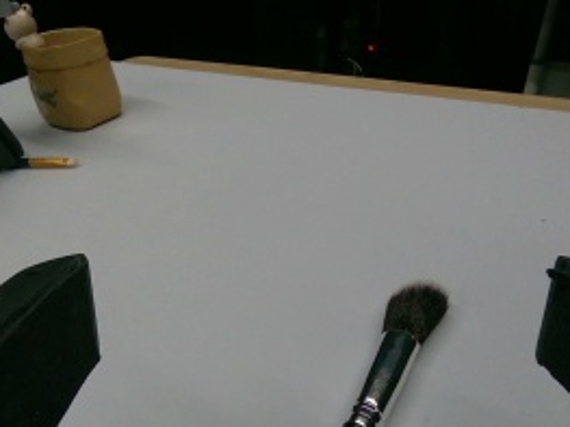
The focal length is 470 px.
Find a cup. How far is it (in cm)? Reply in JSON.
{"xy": [70, 68], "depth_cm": 41.8}
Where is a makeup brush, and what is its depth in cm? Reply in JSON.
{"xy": [417, 306], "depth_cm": 19.5}
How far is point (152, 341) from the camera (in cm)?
21.2
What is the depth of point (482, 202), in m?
0.285
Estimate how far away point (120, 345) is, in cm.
21.1
